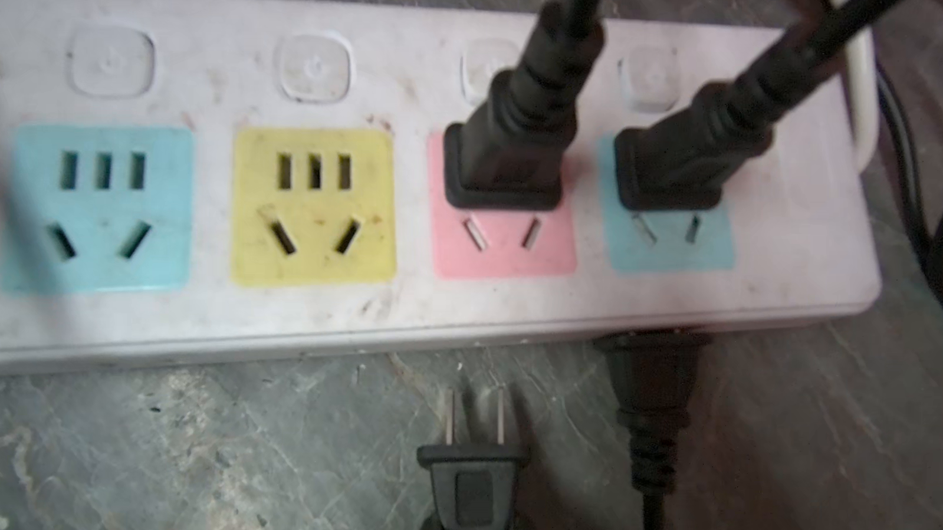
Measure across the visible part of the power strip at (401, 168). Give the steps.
Physical size ~ 7.9 cm
Endpoints: (401, 8), (401, 348)
Size in pixels = 348 - 8 = 340 px
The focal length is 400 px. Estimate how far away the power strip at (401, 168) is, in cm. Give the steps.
Distance from the camera = focal length * physical size / size in pixels = 400 * 7.9 / 340 = 9.3 cm
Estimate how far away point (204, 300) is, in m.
0.082
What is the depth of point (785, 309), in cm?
10.1
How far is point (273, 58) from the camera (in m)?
0.092
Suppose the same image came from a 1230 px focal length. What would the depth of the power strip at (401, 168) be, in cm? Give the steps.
Distance from the camera = focal length * physical size / size in pixels = 1230 * 7.9 / 340 = 28.6 cm
